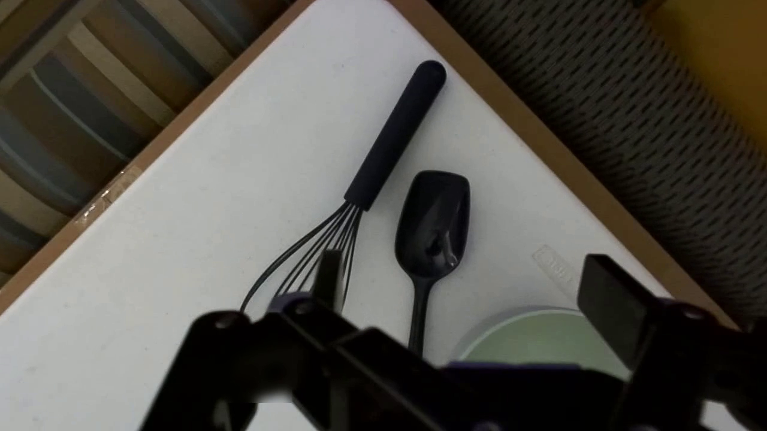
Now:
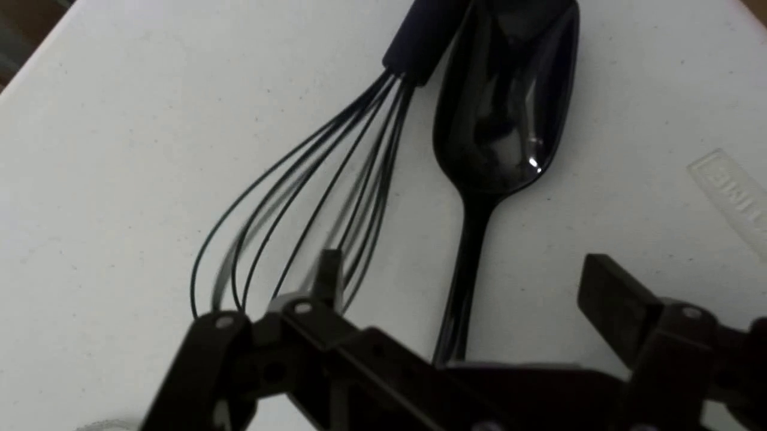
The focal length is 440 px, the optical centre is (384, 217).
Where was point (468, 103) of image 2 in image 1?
[416, 235]
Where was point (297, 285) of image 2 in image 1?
hidden
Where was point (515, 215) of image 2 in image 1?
[443, 289]
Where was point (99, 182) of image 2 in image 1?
[167, 287]
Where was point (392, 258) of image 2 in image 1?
[372, 321]
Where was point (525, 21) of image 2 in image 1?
[442, 194]
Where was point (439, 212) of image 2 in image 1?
[399, 290]
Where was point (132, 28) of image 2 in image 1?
[193, 185]
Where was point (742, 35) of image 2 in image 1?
[550, 186]
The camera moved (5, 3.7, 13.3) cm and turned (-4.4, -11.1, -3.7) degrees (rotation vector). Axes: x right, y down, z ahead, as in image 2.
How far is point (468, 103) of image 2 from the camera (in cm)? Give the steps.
In image 1: (416, 235)
Lens distortion: small
Without the rotation = (416, 235) rotated by (4.4, 11.1, 3.7) degrees = (504, 206)
Disparity in y = 206 − 103 = 103 px
Pixels from centre = 206 − 217 = -11 px
Depth = (focal length × move down − pixels from centre × move ahead) / disparity = (440 × 3.7 − (-11) × 13.3) / 103 = (1628 − (-146.3)) / 103 = 1774.3 / 103 = 17.2 cm
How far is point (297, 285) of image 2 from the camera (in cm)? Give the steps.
In image 1: hidden, so can't triangulate
Depth ≈ 22.4 cm
